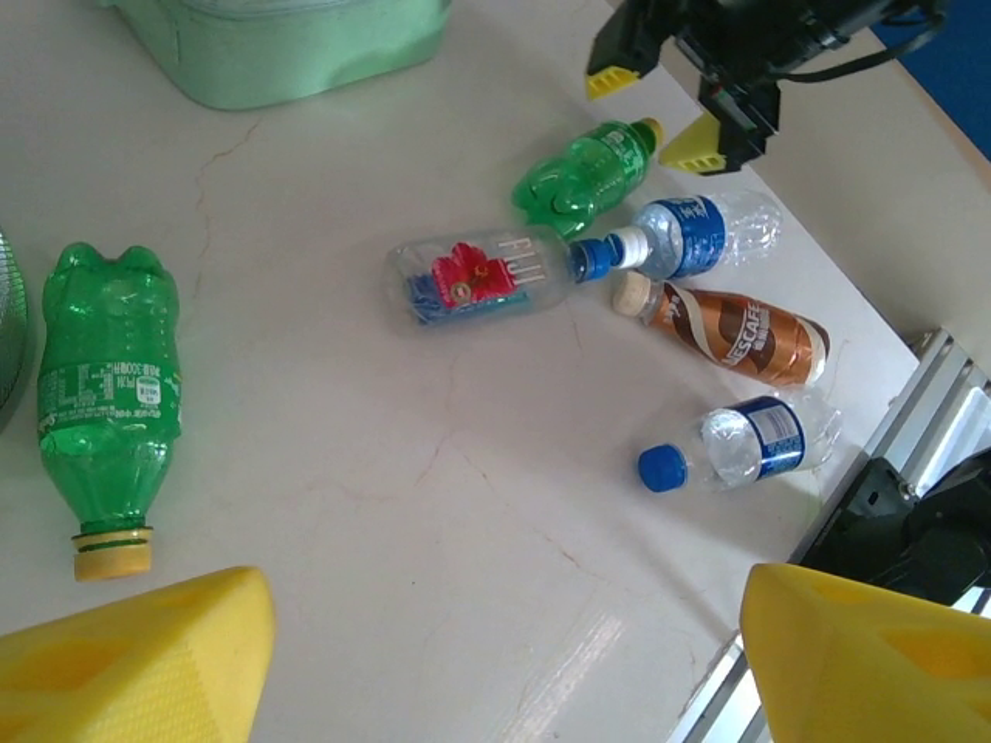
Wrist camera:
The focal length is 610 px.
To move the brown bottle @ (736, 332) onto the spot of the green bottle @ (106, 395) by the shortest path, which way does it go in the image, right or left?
Left.
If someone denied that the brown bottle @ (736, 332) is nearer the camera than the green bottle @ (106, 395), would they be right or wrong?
Right.
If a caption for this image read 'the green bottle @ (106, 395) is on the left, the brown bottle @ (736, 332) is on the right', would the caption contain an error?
No.
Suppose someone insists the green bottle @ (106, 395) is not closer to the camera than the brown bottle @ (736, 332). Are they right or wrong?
Wrong.
